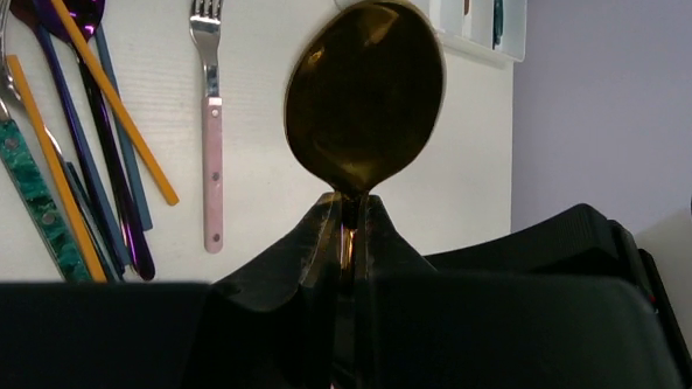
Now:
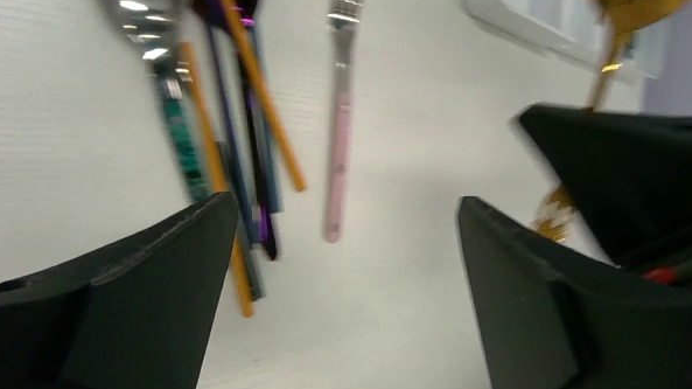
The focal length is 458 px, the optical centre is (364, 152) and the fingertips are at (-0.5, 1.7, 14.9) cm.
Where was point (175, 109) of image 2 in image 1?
[8, 131]
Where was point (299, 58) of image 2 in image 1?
[159, 65]
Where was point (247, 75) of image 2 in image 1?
[96, 86]
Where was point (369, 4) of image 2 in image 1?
[231, 3]
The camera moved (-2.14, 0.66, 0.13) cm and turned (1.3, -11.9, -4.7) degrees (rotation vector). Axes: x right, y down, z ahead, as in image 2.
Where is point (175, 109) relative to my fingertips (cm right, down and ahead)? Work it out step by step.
In image 1: (8, 131)
Lens distortion: small, but there's too little parallax to triangulate reliably
Depth by eye ≈ 26.9 cm
Right of the camera = (x − centre x) × depth ÷ focal length = (175 − 364) × 26.9 ÷ 458 = -11.1 cm
Down from the camera = (y − centre y) × depth ÷ focal length = (109 − 152) × 26.9 ÷ 458 = -2.5 cm
Offset = (right, down, depth) − fingertips = (-11.1, -2.5, 26.9) − (-0.5, 1.7, 14.9) = (-10.6, -4.2, 12.0) cm
Would closing now pinch that exact spot? no
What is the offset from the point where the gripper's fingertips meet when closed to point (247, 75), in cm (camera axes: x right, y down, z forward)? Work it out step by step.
In image 1: (96, 86)
Lens distortion: small, but there's too little parallax to triangulate reliably
Depth by eye ≈ 29.4 cm
Right of the camera = (x − centre x) × depth ÷ focal length = (247 − 364) × 29.4 ÷ 458 = -7.5 cm
Down from the camera = (y − centre y) × depth ÷ focal length = (75 − 152) × 29.4 ÷ 458 = -4.9 cm
Offset = (right, down, depth) − fingertips = (-7.5, -4.9, 29.4) − (-0.5, 1.7, 14.9) = (-7.0, -6.6, 14.5) cm
Would closing now pinch that exact spot? no
